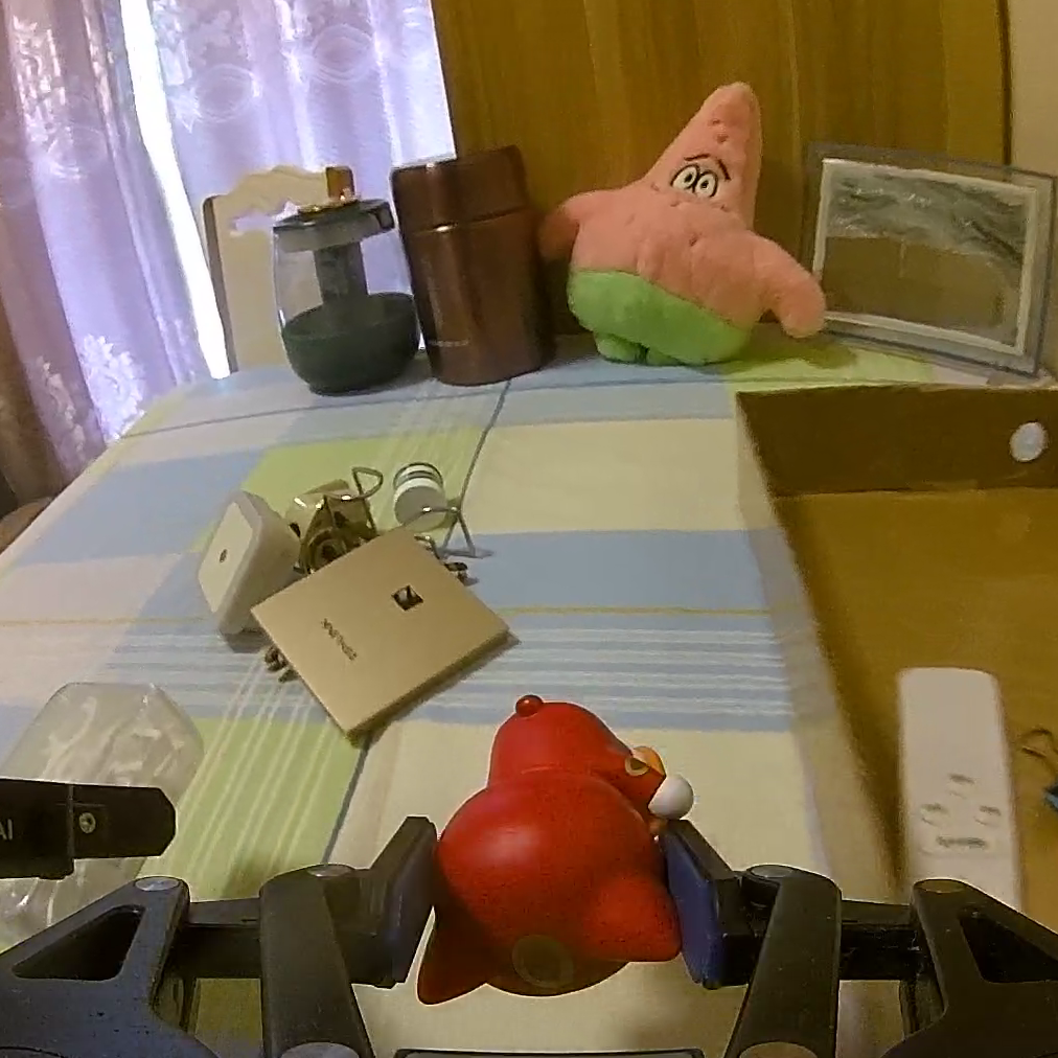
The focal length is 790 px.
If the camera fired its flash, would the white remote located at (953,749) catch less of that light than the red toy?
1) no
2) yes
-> 2) yes
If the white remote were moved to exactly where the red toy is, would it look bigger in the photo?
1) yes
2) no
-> 1) yes
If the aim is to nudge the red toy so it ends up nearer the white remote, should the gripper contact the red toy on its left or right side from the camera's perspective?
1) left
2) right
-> 1) left
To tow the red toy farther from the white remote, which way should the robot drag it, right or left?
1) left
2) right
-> 1) left
